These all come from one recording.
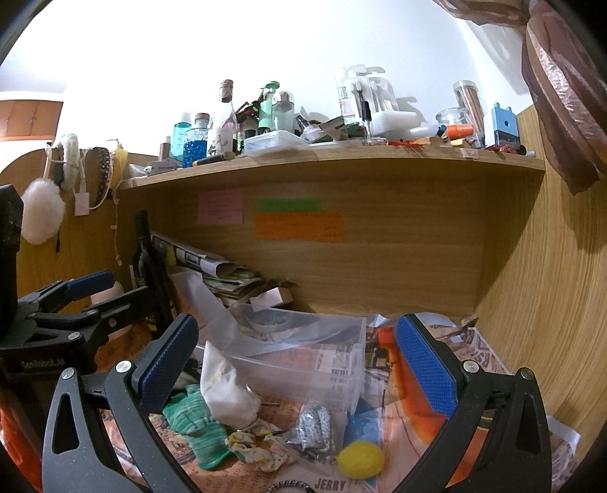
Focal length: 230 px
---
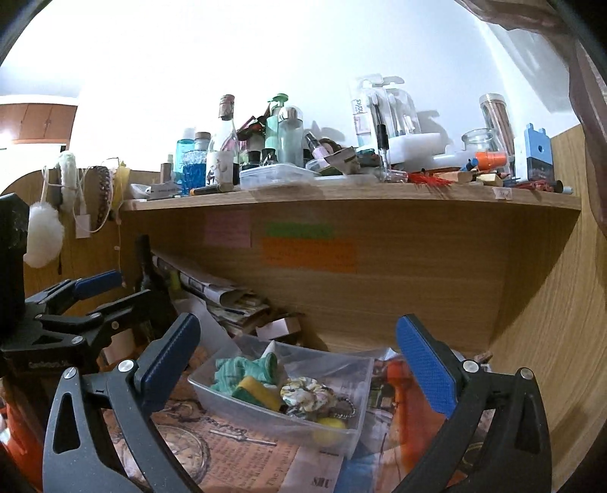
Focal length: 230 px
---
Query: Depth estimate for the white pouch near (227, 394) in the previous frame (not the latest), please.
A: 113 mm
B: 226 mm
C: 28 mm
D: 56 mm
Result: B
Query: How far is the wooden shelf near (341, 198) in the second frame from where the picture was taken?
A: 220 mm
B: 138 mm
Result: A
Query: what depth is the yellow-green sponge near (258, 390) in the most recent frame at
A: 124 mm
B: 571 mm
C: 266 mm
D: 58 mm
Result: C
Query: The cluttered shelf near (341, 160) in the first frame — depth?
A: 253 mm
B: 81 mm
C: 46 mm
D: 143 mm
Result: A
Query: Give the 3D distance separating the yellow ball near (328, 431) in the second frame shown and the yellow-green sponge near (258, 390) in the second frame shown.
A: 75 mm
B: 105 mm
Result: B
